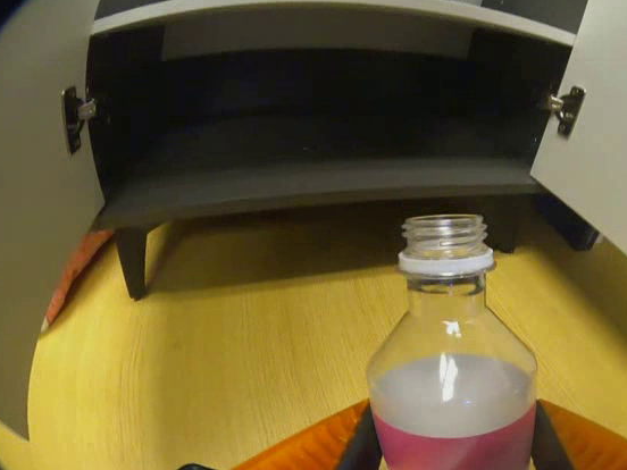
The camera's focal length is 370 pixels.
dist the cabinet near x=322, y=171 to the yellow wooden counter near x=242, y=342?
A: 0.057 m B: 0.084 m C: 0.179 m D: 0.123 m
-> C
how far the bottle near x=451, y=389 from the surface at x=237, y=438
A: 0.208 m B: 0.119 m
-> A
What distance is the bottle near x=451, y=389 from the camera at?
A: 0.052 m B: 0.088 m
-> B
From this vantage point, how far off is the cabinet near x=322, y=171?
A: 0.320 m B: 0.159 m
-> A
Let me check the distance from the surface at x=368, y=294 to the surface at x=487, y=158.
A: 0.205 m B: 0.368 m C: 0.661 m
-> A
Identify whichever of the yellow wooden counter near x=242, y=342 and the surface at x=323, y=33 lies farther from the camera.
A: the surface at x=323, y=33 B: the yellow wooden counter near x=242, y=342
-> A
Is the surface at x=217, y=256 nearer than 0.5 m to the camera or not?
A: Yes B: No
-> A
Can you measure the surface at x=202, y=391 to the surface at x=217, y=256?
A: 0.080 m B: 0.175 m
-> B
